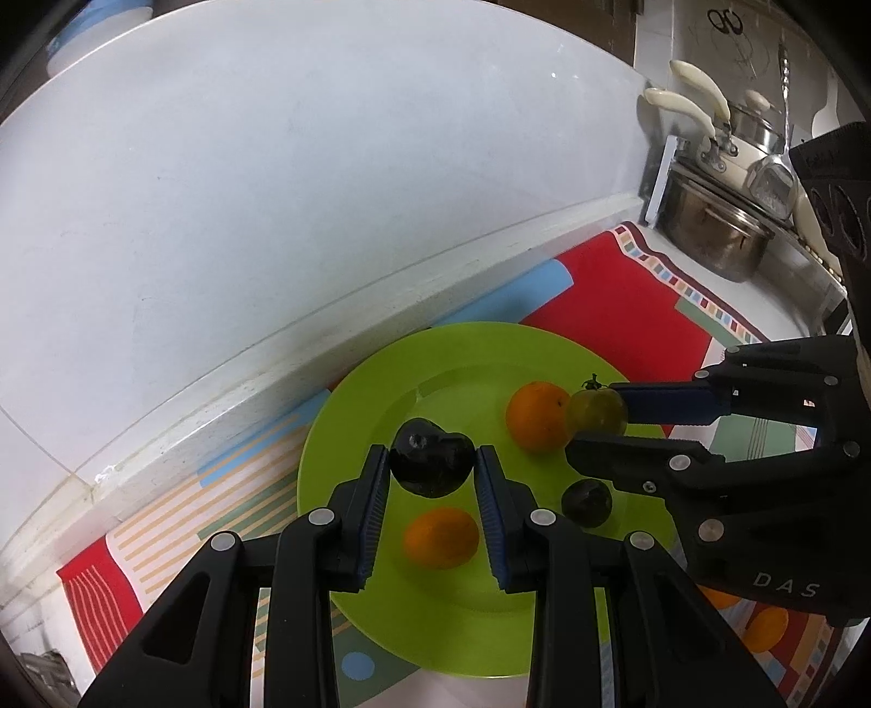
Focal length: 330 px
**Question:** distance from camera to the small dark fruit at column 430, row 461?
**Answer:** Around 10.9 centimetres.

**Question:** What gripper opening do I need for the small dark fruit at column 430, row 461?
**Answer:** Just about 2.9 centimetres.

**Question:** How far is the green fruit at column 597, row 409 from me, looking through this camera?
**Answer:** Estimated at 11.8 centimetres.

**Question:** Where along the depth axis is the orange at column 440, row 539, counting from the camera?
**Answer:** Its depth is about 13.5 centimetres.

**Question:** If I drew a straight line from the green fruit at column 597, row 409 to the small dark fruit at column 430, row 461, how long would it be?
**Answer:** The distance is about 6.7 centimetres.

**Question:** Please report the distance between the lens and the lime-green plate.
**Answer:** The lime-green plate sits about 22.0 centimetres away.

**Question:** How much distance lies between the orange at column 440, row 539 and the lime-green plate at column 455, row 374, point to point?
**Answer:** It's about 11.2 centimetres.

